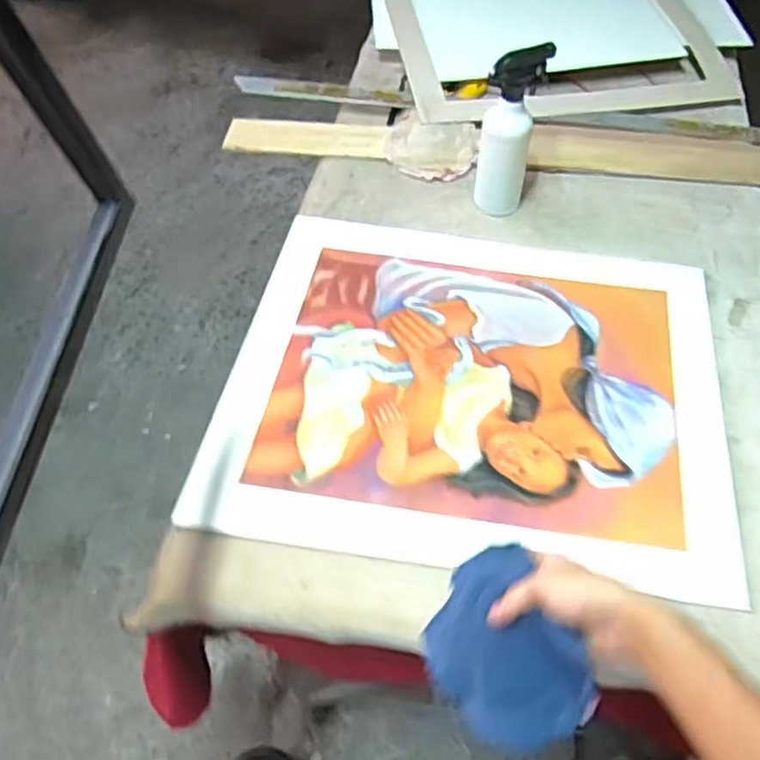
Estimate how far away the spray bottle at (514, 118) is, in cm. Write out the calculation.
Endpoints: (527, 47), (487, 214)
Actual span ≈ 23.7 cm
Apparent span = √((527 - 487)² + (214 - 47)²) = 172 px
Focal length ≈ 670 px
Distance = focal length · actual span / apparent span = 670 · 23.7 / 172 = 92.3 cm
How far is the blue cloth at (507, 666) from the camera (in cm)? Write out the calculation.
Endpoints: (459, 565), (563, 738)
Actual span ≈ 15.8 cm
Apparent span = √((563 - 459)² + (738 - 565)²) = 202 px
Distance = focal length · actual span / apparent span = 670 · 15.8 / 202 = 52.4 cm
